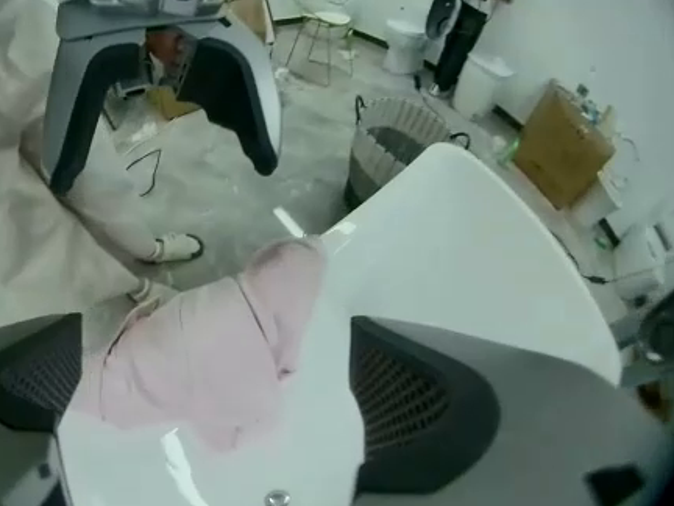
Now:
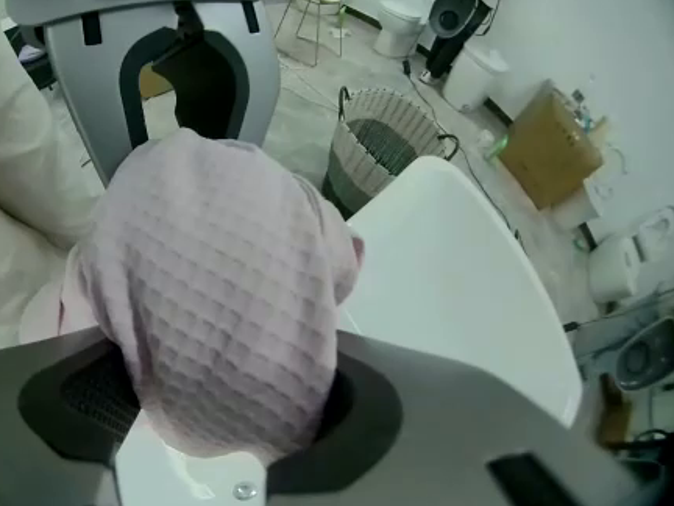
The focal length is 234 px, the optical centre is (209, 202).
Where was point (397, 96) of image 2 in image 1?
[408, 103]
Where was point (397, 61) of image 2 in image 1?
[406, 77]
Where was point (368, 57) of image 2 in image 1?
[379, 75]
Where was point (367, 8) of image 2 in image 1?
[373, 29]
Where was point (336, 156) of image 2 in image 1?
[356, 160]
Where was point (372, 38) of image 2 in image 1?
[380, 57]
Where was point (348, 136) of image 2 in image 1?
[367, 139]
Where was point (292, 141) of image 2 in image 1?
[312, 153]
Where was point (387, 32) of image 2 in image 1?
[394, 50]
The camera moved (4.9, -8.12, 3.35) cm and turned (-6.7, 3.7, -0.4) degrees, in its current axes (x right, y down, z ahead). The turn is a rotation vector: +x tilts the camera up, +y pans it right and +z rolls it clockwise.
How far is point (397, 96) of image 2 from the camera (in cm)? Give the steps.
Same point in image 1: (408, 103)
Lens distortion: too large to triangulate
Depth by eye ≈ 70.0 cm
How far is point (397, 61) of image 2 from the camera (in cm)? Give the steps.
Same point in image 1: (406, 77)
Lens distortion: too large to triangulate
Depth by eye ≈ 160.9 cm
